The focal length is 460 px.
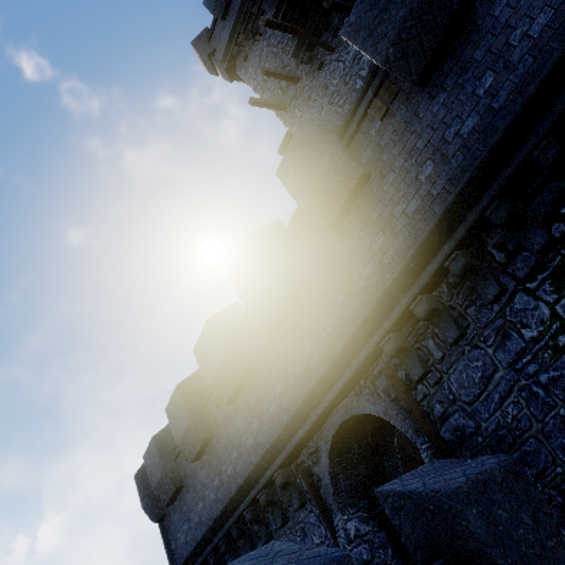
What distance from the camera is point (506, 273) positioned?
269 inches

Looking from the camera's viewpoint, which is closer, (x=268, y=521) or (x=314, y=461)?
(x=314, y=461)

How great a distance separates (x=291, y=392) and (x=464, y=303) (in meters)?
4.52

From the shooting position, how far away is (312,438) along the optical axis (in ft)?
35.5

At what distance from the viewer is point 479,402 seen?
24.5 feet

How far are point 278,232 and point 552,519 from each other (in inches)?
282

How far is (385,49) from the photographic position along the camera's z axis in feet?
22.4

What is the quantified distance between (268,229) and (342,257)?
8.73ft

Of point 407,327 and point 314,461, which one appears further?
point 314,461

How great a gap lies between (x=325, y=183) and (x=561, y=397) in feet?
15.7

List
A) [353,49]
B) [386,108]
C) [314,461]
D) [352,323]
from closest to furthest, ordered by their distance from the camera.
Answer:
[386,108]
[352,323]
[314,461]
[353,49]

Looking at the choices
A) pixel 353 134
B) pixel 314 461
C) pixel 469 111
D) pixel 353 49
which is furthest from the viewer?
pixel 353 49

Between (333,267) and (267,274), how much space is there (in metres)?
1.60

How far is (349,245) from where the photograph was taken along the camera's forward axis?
8626 millimetres

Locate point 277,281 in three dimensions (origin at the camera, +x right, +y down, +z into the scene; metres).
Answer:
(-0.10, -0.07, 9.83)

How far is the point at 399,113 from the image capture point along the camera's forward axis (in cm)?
738

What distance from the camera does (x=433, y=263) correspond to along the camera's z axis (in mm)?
7323

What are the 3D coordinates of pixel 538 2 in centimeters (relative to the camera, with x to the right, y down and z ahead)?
(327, -359, 552)

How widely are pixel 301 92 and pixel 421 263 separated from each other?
38.3 feet

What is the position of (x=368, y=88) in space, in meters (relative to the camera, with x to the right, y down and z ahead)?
(1.56, -3.51, 7.94)

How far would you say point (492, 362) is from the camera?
7.20 m

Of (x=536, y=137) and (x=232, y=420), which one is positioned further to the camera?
(x=232, y=420)

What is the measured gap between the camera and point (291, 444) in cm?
1073
